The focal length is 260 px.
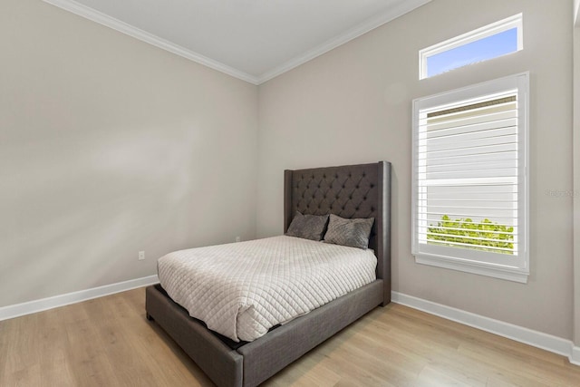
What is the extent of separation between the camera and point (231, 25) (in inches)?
117

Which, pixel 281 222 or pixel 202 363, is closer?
pixel 202 363

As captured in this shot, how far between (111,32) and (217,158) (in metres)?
1.83

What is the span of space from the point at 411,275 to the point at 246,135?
10.2ft

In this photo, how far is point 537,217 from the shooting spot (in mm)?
1936

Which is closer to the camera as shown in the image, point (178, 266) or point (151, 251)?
point (178, 266)

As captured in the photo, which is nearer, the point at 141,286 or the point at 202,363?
the point at 202,363

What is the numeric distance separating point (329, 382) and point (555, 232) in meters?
1.90

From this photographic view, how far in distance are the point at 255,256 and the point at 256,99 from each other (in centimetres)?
307

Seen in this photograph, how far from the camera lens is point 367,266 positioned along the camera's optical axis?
8.02ft

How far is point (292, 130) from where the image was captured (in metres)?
3.86

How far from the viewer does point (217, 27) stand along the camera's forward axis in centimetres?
301

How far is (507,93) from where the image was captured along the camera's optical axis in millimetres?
2061

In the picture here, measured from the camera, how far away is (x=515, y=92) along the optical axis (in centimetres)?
203

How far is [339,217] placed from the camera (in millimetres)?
3051

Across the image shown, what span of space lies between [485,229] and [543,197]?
1.46ft

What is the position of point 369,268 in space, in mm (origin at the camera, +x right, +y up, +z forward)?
(751, -712, 2467)

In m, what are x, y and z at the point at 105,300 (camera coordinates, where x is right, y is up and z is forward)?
(-1.94, -1.12, 2.73)

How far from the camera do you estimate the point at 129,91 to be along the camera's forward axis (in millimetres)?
3039

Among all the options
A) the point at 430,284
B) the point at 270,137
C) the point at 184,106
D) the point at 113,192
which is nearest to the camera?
the point at 430,284

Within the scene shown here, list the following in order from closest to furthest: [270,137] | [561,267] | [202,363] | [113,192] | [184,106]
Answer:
[202,363]
[561,267]
[113,192]
[184,106]
[270,137]

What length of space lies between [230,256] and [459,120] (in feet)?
7.67

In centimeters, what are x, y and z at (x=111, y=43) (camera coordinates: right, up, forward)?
(-199, 168, 291)
